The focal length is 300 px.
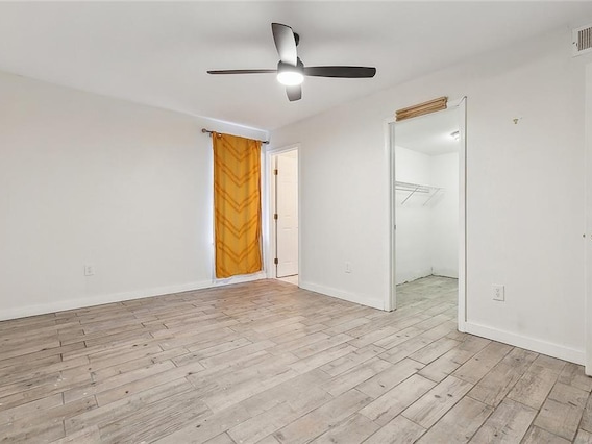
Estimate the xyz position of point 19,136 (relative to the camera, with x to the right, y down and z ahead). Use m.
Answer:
(-2.96, -0.92, 3.20)

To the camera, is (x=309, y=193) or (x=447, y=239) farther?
(x=447, y=239)

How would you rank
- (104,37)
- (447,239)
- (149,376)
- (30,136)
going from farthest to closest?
(447,239) > (30,136) > (104,37) > (149,376)

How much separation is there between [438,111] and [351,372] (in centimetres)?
250

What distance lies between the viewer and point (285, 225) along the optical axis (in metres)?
5.38

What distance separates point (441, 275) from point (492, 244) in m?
3.15

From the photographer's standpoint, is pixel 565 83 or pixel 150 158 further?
pixel 150 158

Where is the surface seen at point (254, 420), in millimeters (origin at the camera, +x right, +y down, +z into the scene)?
(-217, 1054, 1574)

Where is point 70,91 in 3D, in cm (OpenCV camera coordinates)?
(-262, -152, 346)

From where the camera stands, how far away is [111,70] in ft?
9.76

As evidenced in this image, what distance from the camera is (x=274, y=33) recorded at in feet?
6.31

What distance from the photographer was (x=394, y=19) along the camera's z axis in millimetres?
2175

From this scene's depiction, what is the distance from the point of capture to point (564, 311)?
7.30 ft

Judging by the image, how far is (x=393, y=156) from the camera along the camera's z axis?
3.42m

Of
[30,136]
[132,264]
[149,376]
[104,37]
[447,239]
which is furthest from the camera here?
[447,239]

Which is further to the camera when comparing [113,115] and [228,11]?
[113,115]

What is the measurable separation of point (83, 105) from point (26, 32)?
1244mm

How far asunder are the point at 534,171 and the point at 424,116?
113 centimetres

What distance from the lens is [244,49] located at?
257 centimetres

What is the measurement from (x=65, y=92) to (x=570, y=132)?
16.2ft

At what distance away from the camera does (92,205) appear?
3.62m

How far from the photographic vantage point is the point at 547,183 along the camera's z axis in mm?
2294

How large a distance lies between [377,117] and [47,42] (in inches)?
126
